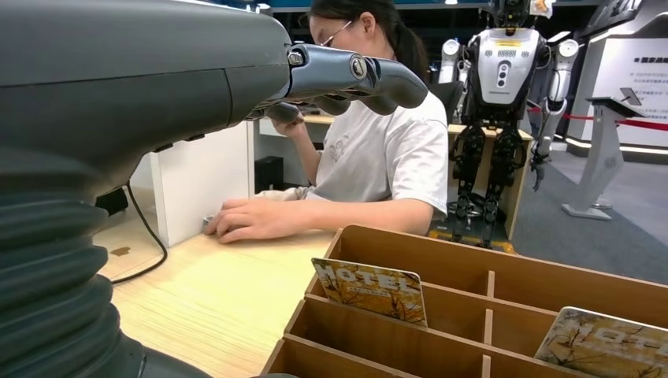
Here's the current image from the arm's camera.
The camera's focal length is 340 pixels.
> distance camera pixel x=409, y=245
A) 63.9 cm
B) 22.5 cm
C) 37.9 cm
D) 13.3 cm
B) 22.5 cm
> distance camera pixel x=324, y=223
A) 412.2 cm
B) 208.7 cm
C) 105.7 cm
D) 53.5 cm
D) 53.5 cm
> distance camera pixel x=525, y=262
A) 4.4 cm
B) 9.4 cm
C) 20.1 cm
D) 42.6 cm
C) 20.1 cm
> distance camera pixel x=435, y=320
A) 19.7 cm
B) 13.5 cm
A) 19.7 cm
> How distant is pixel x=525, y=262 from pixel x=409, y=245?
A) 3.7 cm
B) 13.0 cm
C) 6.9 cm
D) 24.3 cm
C) 6.9 cm
